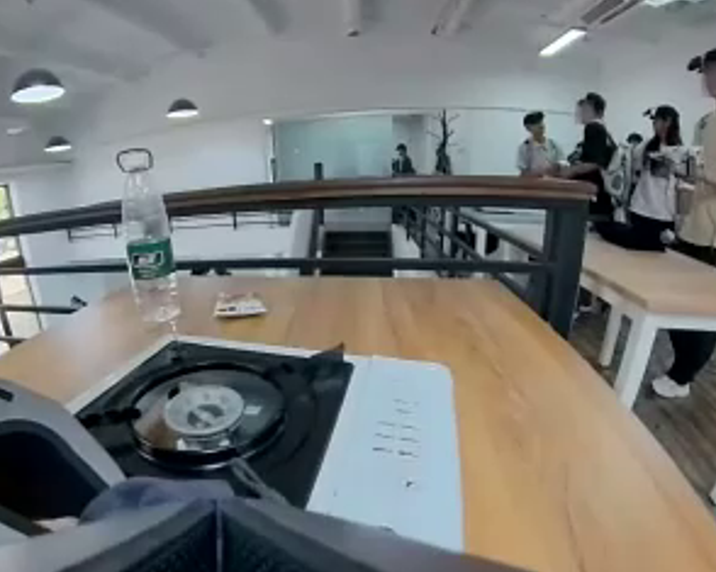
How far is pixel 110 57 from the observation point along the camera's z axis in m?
4.222

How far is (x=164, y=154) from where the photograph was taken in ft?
18.722

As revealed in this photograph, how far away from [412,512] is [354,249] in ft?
19.982

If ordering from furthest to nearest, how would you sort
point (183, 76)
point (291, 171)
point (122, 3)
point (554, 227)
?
1. point (291, 171)
2. point (183, 76)
3. point (122, 3)
4. point (554, 227)

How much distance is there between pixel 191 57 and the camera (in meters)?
5.209

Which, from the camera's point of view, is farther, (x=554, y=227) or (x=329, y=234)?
(x=329, y=234)

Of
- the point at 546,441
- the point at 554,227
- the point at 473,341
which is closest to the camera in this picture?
the point at 546,441

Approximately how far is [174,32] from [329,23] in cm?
241.7

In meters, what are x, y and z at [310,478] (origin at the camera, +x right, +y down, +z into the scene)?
(-0.024, 0.118, 0.210)

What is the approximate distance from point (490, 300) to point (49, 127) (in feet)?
24.233

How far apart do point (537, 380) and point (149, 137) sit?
688.0 cm

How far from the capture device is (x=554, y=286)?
3.612 feet

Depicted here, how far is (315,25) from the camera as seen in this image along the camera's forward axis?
5.308m

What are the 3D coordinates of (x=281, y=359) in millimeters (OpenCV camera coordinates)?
(-74, 73, 354)

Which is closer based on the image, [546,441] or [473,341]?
[546,441]

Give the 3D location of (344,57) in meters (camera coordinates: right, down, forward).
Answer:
(-0.021, -3.676, 5.605)

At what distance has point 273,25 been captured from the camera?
4.988 meters

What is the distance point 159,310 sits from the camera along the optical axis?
633 millimetres

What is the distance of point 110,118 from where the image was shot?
5.208 metres

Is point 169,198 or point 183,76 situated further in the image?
point 183,76

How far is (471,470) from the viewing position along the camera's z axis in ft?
1.101

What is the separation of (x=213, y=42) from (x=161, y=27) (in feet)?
3.614

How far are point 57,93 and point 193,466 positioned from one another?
377.0 centimetres
